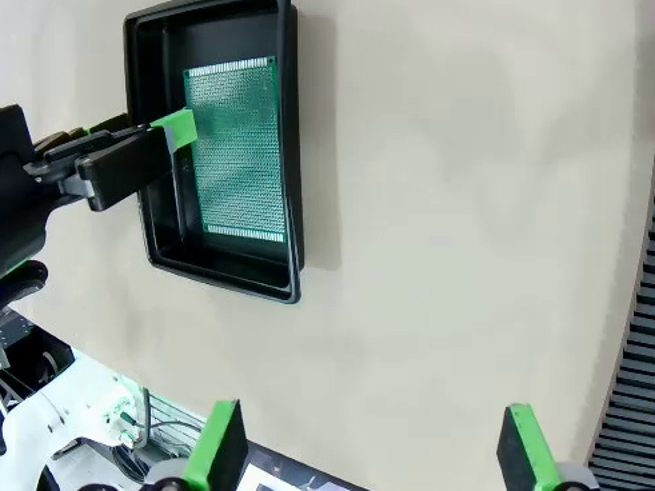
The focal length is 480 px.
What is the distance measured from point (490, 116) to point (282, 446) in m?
0.332

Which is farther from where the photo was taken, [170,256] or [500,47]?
[170,256]

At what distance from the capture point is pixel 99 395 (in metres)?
0.776

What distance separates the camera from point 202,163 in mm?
330

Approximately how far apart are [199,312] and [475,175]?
0.262 m

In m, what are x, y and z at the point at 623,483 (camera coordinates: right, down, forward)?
(0.176, 0.141, 0.221)

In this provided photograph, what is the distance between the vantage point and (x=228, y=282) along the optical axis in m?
0.319

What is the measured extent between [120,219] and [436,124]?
0.995 feet

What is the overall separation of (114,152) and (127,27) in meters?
0.112

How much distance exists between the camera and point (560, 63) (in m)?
0.195

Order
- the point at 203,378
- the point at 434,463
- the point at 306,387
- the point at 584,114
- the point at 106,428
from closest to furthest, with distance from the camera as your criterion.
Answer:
1. the point at 584,114
2. the point at 434,463
3. the point at 306,387
4. the point at 203,378
5. the point at 106,428

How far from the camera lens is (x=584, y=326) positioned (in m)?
0.231

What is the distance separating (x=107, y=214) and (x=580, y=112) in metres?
0.398

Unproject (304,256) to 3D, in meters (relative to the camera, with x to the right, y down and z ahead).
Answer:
(-0.015, 0.007, 0.314)

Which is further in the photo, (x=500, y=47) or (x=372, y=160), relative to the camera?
(x=372, y=160)

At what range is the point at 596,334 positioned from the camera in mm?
228

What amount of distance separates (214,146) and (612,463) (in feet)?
1.067

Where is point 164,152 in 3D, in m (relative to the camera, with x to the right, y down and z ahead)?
(-0.096, -0.055, 0.269)

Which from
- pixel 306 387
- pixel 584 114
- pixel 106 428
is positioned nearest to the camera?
pixel 584 114

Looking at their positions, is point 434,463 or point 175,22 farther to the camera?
point 434,463

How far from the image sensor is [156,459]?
0.826m

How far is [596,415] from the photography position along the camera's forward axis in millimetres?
242

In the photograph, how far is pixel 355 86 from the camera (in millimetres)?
254
